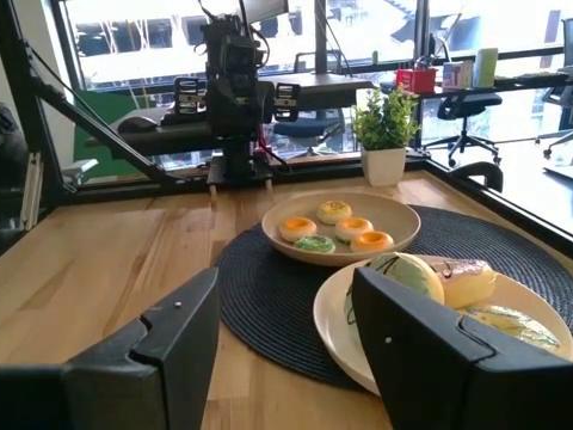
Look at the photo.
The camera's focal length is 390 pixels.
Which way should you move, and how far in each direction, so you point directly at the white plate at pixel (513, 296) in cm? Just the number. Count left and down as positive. [-22.6, 13.9]
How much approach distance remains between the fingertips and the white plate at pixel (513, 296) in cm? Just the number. 21.0
